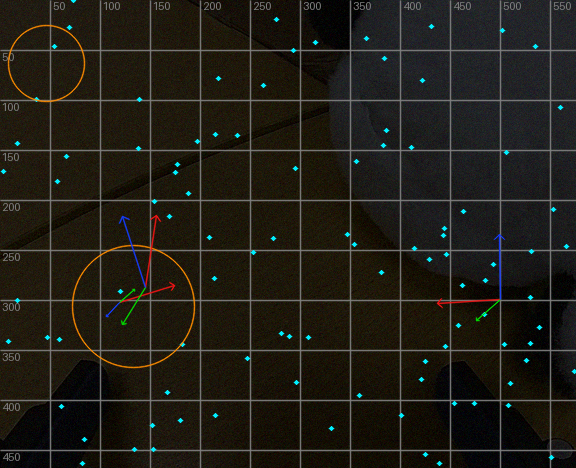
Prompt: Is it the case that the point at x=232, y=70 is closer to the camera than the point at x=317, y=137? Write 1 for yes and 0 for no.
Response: 0

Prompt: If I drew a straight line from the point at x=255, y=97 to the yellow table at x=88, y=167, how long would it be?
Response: 98mm

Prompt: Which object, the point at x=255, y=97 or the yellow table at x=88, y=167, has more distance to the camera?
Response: the point at x=255, y=97

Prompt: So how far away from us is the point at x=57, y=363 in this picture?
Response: 117mm

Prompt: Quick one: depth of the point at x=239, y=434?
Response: 109mm

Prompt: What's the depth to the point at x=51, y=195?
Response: 161mm

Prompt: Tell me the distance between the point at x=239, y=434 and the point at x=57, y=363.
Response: 69mm

